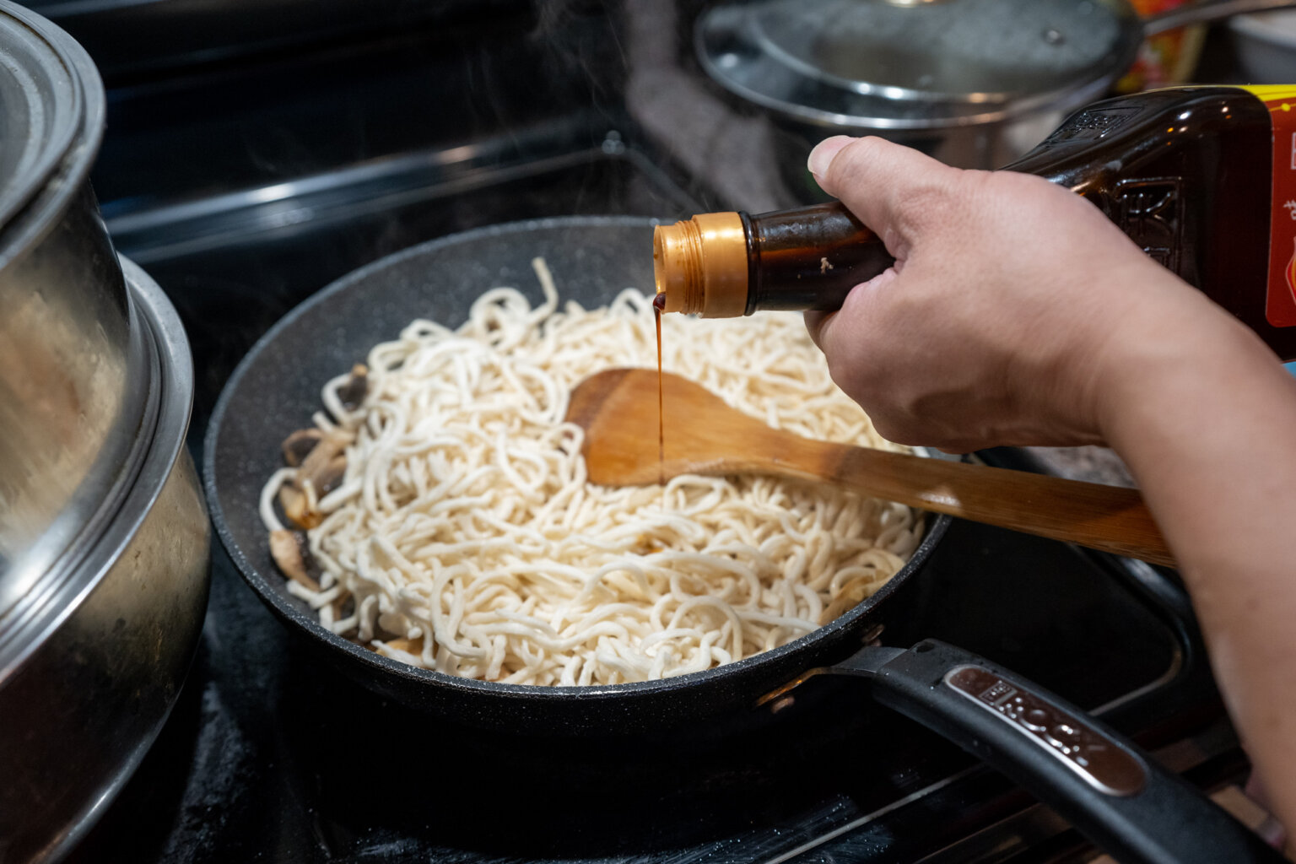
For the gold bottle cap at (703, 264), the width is 3.0 centimetres.
